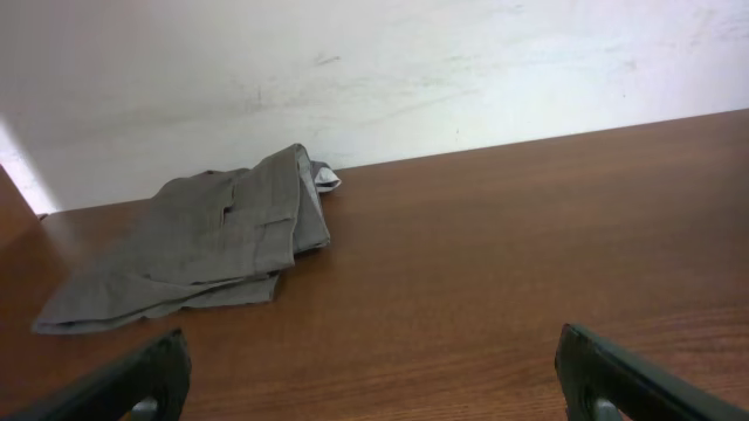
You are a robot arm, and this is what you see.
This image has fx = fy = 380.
What lateral correction lines the TCP up with the grey-khaki garment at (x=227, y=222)? [cm] Roughly is fine.
17 cm to the left

Determine the axial distance between the fingertips and the grey-khaki garment. [cm] Roughly is fine.
32 cm

